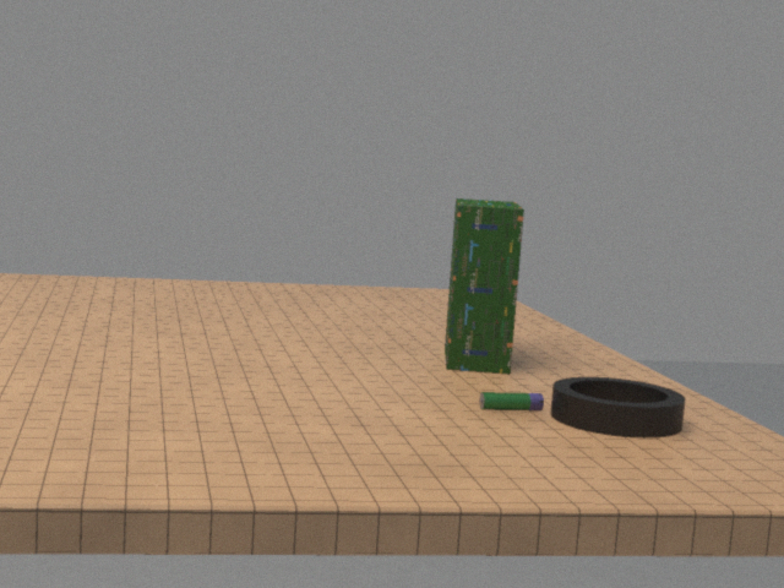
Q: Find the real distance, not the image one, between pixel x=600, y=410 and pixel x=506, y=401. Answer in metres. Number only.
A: 0.08
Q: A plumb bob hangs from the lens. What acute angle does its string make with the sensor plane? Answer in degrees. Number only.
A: 8
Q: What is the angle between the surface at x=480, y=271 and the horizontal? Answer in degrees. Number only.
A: 90
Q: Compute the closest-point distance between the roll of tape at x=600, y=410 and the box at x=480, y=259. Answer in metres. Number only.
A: 0.11
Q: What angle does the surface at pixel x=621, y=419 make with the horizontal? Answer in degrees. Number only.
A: 90
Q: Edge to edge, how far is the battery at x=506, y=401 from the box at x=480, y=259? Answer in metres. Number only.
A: 0.13
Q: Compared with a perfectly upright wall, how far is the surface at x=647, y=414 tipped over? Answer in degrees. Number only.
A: 0
